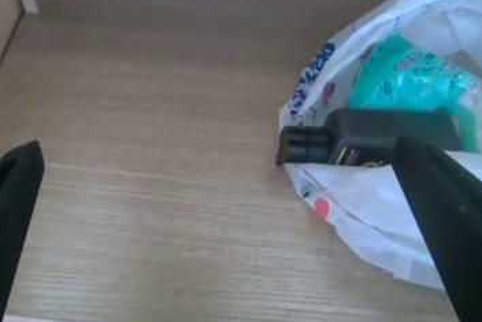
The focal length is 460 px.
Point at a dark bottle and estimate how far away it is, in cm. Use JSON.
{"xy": [358, 134], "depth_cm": 32.8}
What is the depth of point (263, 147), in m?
0.389
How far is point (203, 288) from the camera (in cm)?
31.9
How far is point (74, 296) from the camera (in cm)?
31.2
